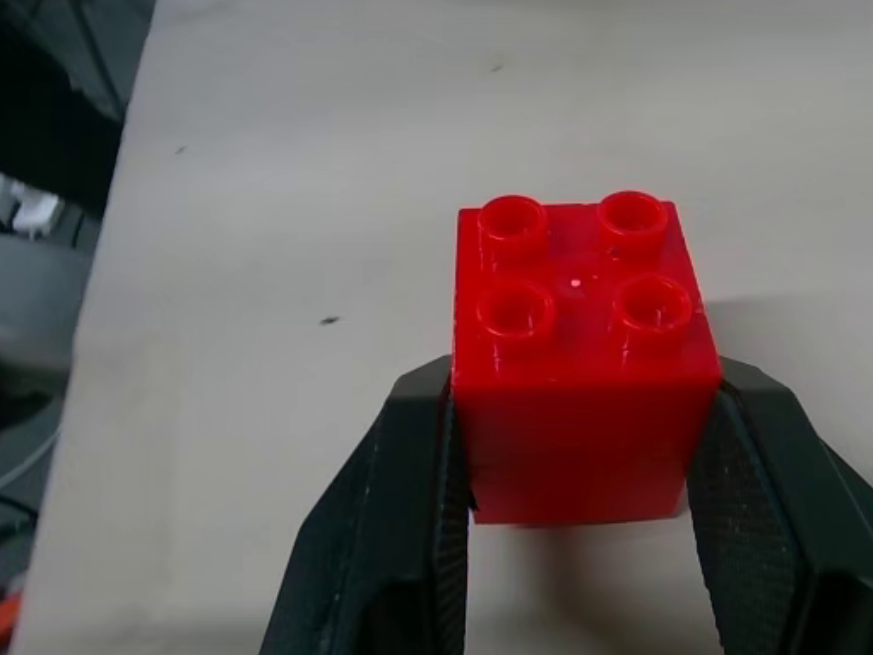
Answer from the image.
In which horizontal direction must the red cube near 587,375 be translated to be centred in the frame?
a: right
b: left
b
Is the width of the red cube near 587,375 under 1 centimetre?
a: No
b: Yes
a
